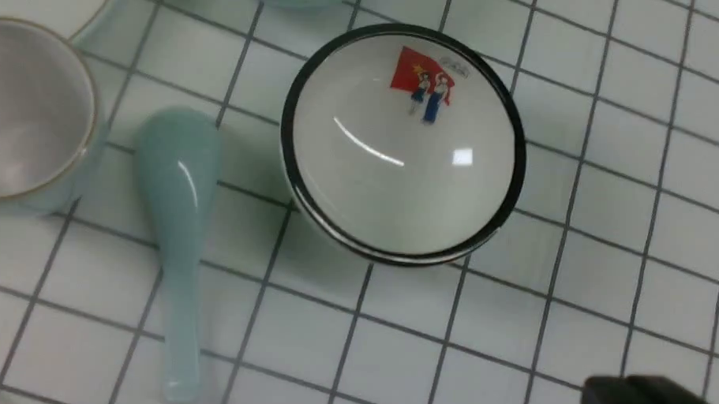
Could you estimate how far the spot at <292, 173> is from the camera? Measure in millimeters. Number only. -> 308
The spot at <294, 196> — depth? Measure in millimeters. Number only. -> 307
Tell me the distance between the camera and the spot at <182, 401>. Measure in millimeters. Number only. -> 323
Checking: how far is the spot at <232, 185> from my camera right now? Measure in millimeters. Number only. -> 355
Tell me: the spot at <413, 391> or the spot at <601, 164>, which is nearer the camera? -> spot at <413, 391>
